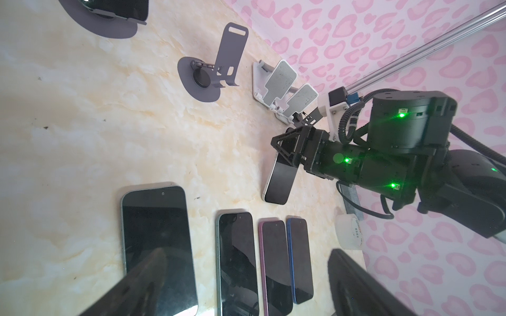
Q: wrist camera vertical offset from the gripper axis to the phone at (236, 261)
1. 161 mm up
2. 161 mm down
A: 2. 161 mm down
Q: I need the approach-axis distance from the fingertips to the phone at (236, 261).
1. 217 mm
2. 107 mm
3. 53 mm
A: 2. 107 mm
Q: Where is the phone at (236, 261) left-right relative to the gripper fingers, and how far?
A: 16 mm left
